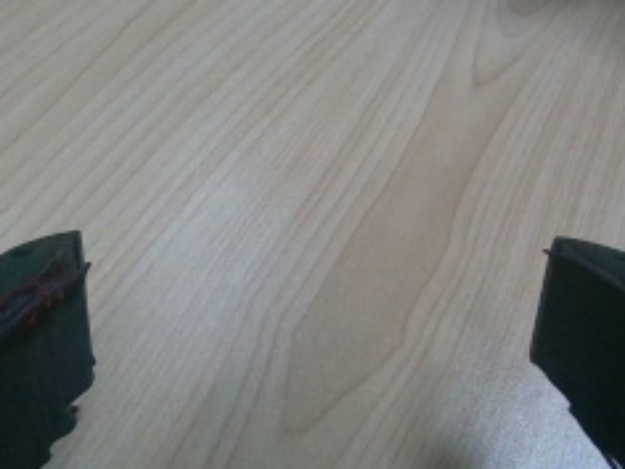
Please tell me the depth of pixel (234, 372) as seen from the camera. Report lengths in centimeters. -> Pixel (234, 372) has a depth from the camera of 12.7 centimeters.
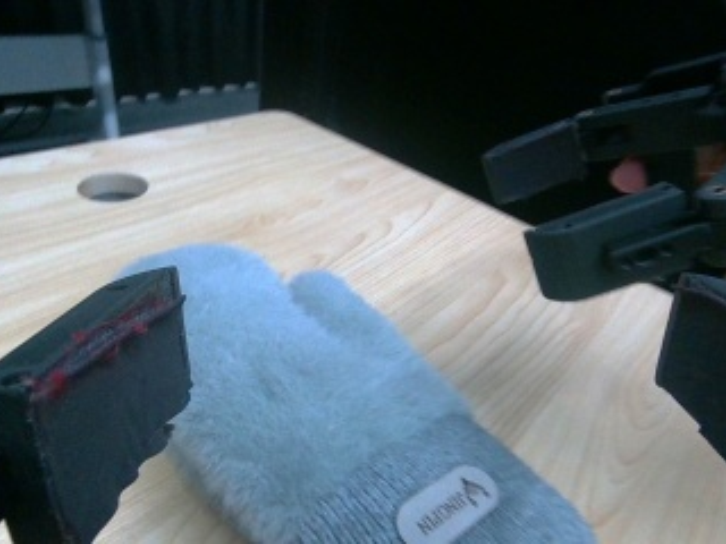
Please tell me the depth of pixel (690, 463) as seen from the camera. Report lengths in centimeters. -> Pixel (690, 463) has a depth from the camera of 25.1 centimeters.
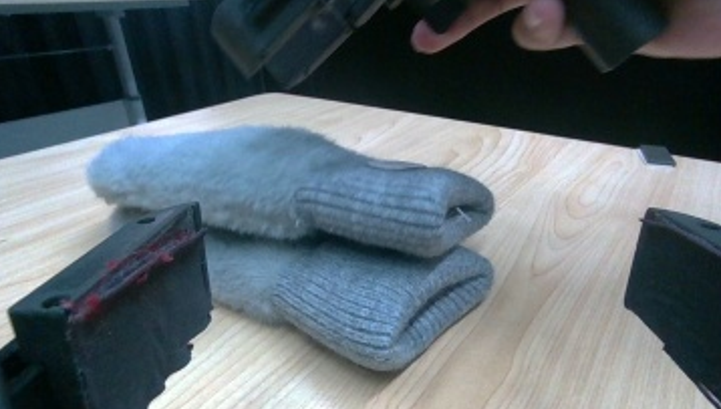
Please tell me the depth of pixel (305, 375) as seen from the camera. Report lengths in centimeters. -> Pixel (305, 375) has a depth from the camera of 17.2 centimeters.
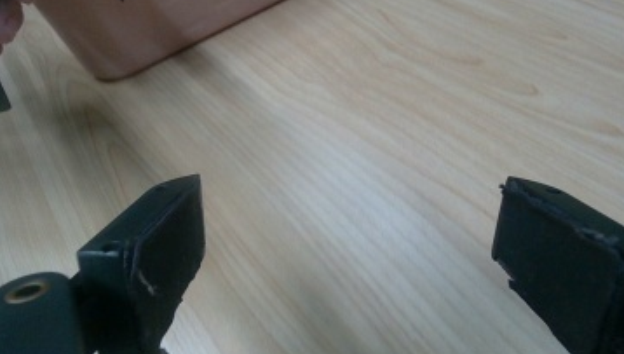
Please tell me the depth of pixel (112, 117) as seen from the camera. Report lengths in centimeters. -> Pixel (112, 117) has a depth from the camera of 25.8 centimeters.
